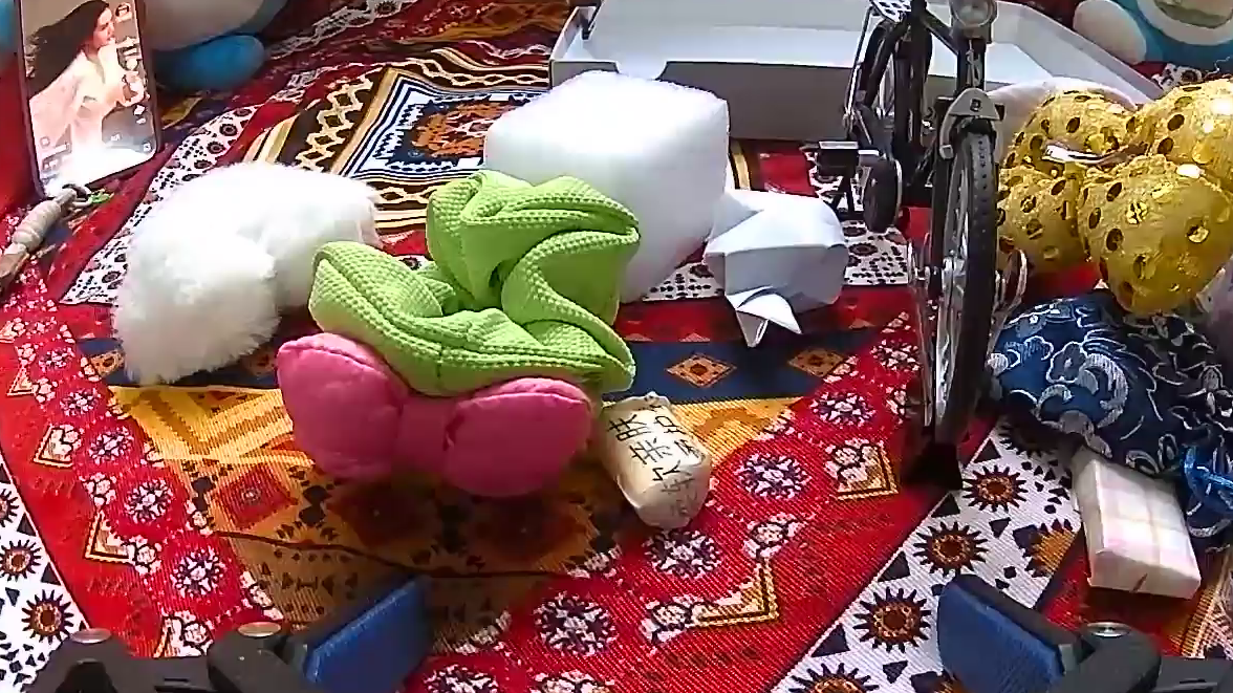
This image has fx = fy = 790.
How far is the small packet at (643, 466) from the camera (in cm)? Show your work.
True span ≈ 2.0 cm
Edges: (619, 486), (687, 432)
Span in the image = √((687 - 619)² + (486 - 432)²) = 87 px
Depth = focal length · true span / span in the image = 790 · 2.0 / 87 = 18.2 cm
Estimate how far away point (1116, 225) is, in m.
0.171
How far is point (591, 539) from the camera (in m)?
0.167
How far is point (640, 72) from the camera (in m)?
0.304
